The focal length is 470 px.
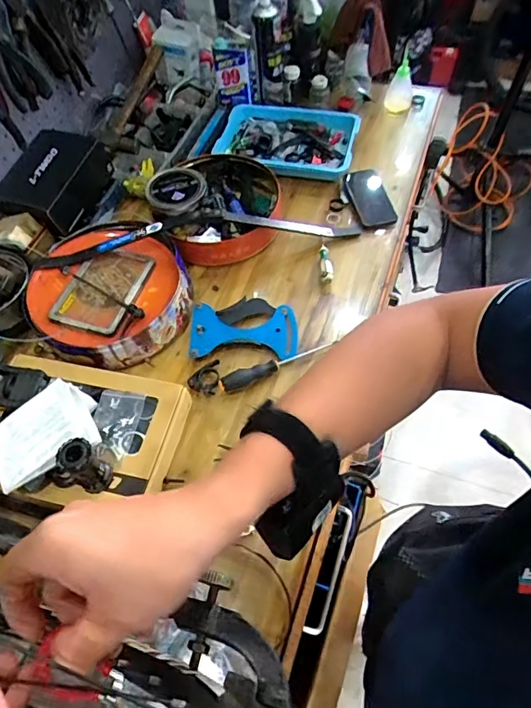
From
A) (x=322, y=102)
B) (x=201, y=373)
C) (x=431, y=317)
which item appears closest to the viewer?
(x=431, y=317)

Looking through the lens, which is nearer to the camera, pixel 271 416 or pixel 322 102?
pixel 271 416

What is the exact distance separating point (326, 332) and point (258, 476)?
64.0 cm

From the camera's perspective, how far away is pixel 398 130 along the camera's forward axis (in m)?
1.34

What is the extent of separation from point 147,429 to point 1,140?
24.77 inches

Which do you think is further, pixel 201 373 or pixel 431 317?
pixel 201 373

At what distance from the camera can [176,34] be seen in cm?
112.5

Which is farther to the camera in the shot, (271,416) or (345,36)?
(345,36)

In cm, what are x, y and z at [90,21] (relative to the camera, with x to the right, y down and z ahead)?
(-37.1, -70.6, 98.8)

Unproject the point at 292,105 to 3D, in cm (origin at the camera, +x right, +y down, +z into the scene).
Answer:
(7.0, -64.9, 121.8)

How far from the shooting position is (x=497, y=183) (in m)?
2.45

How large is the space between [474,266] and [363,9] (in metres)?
1.41

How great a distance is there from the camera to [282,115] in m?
1.21

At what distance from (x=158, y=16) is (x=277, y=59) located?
310mm

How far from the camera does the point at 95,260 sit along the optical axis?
0.88 m

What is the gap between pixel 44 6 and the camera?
871mm

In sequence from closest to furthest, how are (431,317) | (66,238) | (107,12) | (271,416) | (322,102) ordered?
(271,416), (431,317), (66,238), (107,12), (322,102)

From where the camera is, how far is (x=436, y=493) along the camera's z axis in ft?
4.94

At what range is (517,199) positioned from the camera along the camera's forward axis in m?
2.32

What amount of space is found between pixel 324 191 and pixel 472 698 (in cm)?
100.7

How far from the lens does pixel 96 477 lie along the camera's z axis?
2.135ft

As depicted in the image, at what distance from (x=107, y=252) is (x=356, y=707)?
126.8 centimetres

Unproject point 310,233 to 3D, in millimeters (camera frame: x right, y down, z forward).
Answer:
(94, -251, 973)
